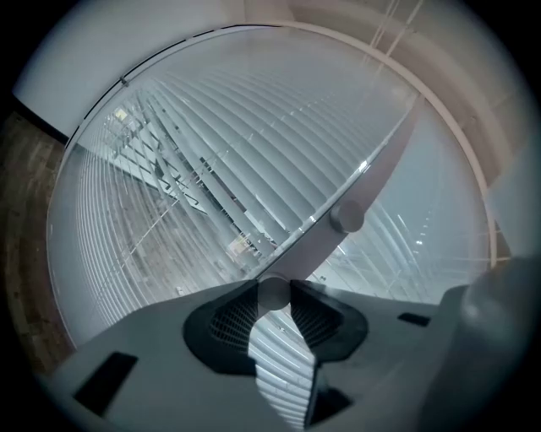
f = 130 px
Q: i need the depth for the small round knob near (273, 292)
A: 100 mm.
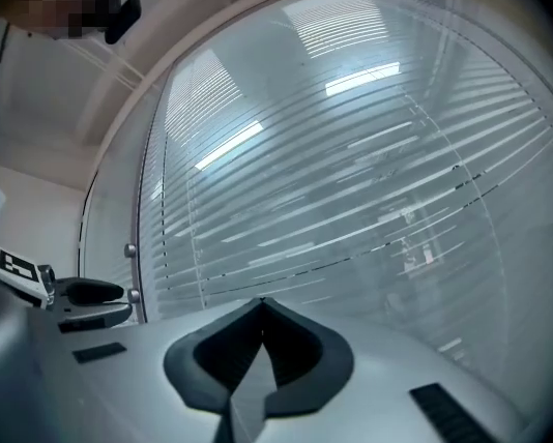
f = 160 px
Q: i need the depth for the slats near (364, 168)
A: 159 mm.
